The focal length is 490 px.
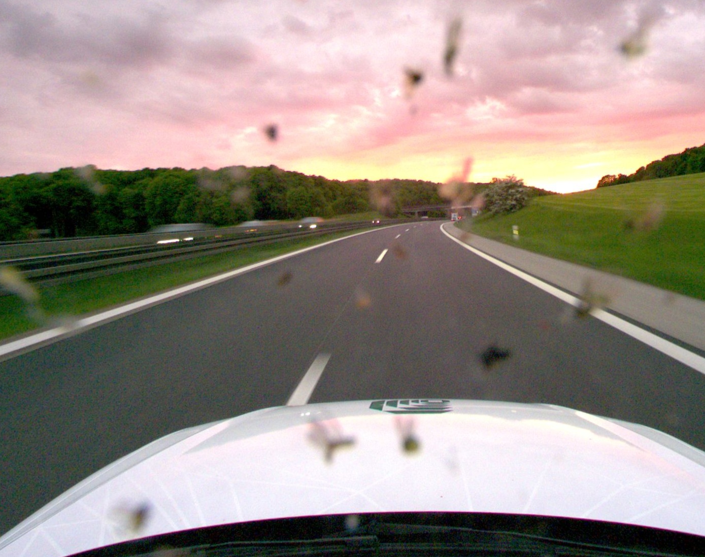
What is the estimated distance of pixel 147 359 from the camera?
5.80 m

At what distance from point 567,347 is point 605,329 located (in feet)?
3.29

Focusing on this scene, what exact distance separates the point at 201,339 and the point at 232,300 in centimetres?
305

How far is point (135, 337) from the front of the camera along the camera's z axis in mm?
6899

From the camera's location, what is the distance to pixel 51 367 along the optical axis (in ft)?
18.3

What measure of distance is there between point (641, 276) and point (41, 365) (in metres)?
10.6

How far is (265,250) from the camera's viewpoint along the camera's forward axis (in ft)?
68.2

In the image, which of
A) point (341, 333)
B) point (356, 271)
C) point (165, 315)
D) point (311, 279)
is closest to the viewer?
point (341, 333)

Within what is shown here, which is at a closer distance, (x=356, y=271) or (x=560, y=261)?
(x=356, y=271)

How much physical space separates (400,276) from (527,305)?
465 centimetres

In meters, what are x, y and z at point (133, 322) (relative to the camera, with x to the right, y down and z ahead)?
(-3.21, 0.60, 7.87)

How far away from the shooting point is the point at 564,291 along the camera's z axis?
9.19 metres

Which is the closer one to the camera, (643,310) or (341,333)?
(341,333)

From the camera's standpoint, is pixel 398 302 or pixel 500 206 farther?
pixel 500 206

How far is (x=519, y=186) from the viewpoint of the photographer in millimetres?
54682

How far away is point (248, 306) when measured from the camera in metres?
8.80

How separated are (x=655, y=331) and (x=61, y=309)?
8.73m

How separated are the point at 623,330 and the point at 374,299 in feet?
14.0

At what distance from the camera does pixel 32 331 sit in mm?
7260

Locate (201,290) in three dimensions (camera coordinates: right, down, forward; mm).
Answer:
(-3122, 209, 10931)

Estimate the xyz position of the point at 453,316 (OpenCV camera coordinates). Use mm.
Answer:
(1515, 537, 7279)

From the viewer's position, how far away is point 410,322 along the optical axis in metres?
7.04

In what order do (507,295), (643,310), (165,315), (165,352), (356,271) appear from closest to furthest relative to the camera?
(165,352), (643,310), (165,315), (507,295), (356,271)
